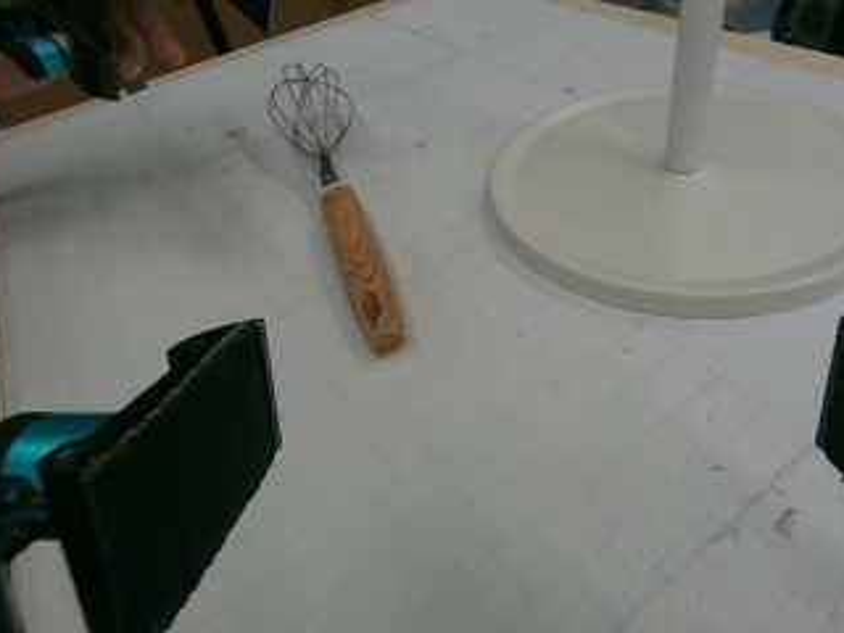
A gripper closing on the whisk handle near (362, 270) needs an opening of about 0.8 inches.
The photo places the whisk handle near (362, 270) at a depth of 10.3 inches.
